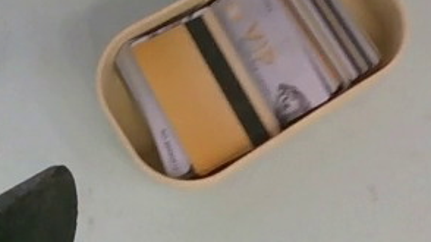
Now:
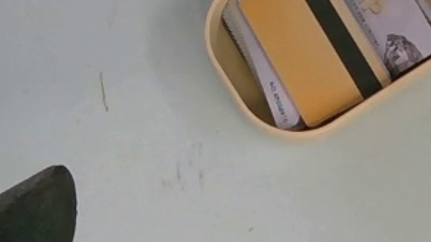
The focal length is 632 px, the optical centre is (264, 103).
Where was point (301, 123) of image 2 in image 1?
[191, 172]
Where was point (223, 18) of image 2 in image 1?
[115, 64]
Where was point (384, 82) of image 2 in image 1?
[274, 132]
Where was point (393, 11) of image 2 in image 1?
[285, 61]
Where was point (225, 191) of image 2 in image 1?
[115, 237]
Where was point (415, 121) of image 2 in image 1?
[303, 165]
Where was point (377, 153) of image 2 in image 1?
[266, 197]
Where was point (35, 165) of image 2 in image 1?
out of view
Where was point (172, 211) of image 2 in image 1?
out of view
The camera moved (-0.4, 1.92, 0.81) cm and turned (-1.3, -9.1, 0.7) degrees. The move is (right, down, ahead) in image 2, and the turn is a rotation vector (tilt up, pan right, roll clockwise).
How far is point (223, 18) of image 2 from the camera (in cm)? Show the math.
Same point in image 1: (115, 64)
Lens distortion: small
Corrected for the turn = (115, 64) rotated by (1.3, 9.1, -0.7) degrees = (217, 52)
Disparity in y = 52 - 18 = 34 px
Pixels from centre = 52 - 103 = -51 px
Depth = (focal length × move down - pixels from centre × move ahead) / disparity = (632 × 1.92 - (-51) × 0.81) / 34 = (1213.44 - (-41.31)) / 34 = 1254.75 / 34 = 36.9 cm
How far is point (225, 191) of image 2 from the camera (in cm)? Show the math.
Same point in image 1: (115, 237)
Lens distortion: small
Corrected for the turn = (115, 237) rotated by (1.3, 9.1, -0.7) degrees = (220, 220)
Disparity in y = 220 - 191 = 29 px
Pixels from centre = 220 - 103 = 117 px
Depth = (focal length × move down - pixels from centre × move ahead) / disparity = (632 × 1.92 - 117 × 0.81) / 29 = (1213.44 - 94.77) / 29 = 1118.67 / 29 = 38.6 cm
